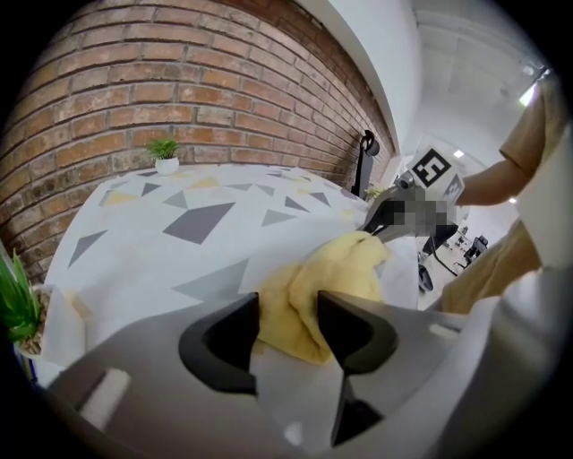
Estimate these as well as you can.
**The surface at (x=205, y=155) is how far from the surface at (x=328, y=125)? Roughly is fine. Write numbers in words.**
twenty-five inches

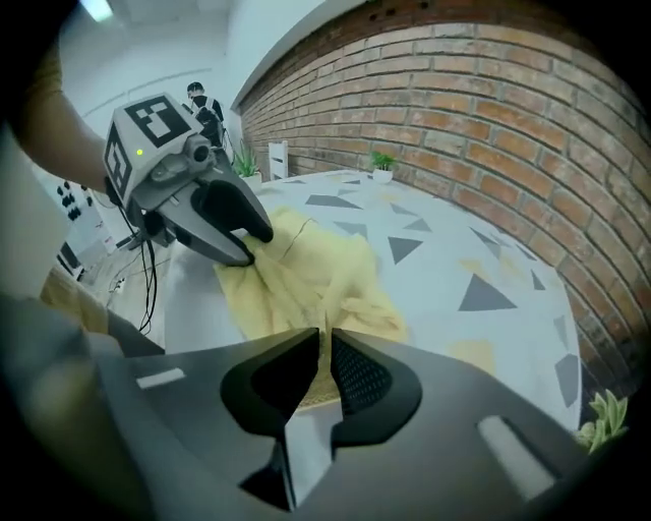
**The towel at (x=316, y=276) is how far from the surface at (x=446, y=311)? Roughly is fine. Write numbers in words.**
five inches

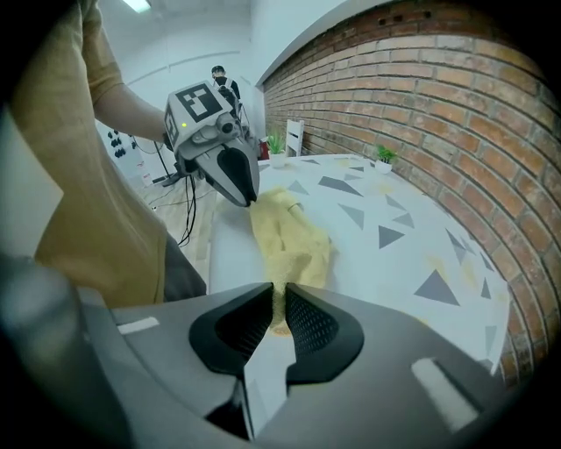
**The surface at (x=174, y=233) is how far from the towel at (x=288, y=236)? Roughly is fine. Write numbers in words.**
sixty inches

